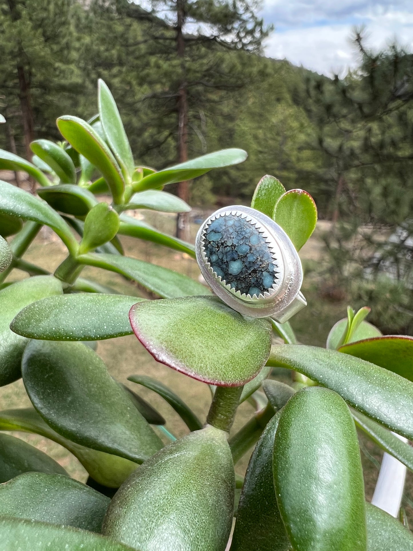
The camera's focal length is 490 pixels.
How much extra distance from the camera does the plant stem near x=250, y=433 have compared with the polished silver setting near x=282, y=266? Roughly is fine. Don't use digits.
Answer: Four centimetres
Depth estimate for the oval gemstone near x=240, y=255, please. Roughly is fine. Don't use digits.
Answer: Ten centimetres
what is distance of the silver ring near x=250, y=263 to the camera
Roughly is fine. Don't use digits.
Answer: Ten centimetres
In this picture, how far from the camera is the spot at x=146, y=179? Roughly is fine. Don't use digits.
Answer: Seventeen centimetres
how far is it the silver ring near x=250, y=263 to the plant stem near x=250, y=433
Roughly is fine. Don't use digits.
Answer: Six centimetres
